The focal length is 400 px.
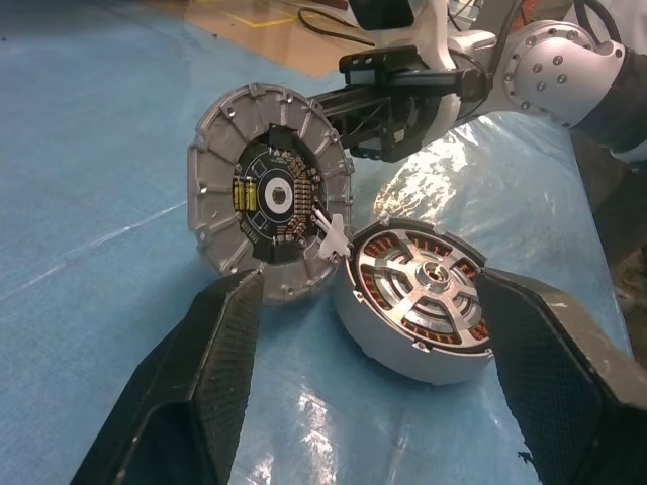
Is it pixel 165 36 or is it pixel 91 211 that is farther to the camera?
pixel 165 36

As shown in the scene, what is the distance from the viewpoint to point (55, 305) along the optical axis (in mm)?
172

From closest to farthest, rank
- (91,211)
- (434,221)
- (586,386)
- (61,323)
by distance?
(586,386), (61,323), (91,211), (434,221)

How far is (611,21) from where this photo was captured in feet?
0.820

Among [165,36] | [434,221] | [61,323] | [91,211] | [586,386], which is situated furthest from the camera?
[165,36]

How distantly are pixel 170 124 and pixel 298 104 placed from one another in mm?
184

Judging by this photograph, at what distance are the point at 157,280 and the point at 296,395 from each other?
90 millimetres

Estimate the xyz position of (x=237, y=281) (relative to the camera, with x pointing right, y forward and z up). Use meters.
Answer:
(-0.020, 0.089, -0.007)

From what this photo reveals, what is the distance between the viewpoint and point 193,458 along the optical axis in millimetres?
63

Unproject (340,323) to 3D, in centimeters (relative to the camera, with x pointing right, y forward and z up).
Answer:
(0.7, 20.8, -4.0)

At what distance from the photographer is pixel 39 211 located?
0.209m

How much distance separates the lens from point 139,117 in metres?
0.307

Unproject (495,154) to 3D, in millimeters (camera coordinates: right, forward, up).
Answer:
(198, 462, 112)

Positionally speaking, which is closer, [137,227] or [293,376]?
[293,376]

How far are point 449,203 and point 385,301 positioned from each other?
186 mm

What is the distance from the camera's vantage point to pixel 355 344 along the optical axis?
0.659 feet

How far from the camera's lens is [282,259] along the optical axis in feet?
0.558

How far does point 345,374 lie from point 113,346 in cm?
10.3

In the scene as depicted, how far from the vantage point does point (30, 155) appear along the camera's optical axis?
0.240 m

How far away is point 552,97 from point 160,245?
26.0 centimetres

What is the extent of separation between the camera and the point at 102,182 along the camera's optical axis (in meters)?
0.240

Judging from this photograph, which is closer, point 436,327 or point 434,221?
point 436,327

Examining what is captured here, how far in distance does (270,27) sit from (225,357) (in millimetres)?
640
